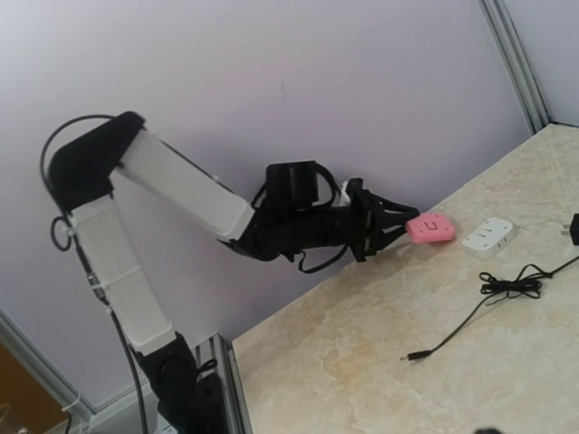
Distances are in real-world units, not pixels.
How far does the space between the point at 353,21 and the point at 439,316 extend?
47.8 cm

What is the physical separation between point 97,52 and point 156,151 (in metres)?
0.247

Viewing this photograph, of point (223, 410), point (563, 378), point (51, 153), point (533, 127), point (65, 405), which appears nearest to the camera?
point (563, 378)

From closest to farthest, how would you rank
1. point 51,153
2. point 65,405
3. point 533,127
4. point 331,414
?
point 331,414
point 51,153
point 65,405
point 533,127

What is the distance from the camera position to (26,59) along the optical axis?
0.621 metres

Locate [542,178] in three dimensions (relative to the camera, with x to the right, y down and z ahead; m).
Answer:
(0.399, -0.060, 0.660)

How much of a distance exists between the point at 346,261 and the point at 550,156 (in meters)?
0.387

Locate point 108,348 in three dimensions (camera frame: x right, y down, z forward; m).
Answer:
(-0.312, 0.232, 0.769)

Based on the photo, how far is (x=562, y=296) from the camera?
458 millimetres

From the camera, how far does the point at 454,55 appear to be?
2.523 ft

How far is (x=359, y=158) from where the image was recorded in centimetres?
77.9

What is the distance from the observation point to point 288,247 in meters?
0.612

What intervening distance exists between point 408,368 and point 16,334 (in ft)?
2.086

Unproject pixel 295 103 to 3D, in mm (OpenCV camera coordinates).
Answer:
(17, -183, 730)

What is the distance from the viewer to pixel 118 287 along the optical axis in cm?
50.4

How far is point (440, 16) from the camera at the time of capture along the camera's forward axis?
0.744 metres

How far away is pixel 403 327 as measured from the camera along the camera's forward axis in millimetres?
565

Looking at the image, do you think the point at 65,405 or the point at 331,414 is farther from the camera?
the point at 65,405

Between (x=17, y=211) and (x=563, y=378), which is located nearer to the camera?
(x=563, y=378)

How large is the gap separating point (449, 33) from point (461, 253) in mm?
401

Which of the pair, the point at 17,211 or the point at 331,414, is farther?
the point at 17,211

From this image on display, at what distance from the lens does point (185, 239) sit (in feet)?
2.458

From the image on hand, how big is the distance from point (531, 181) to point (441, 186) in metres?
0.185
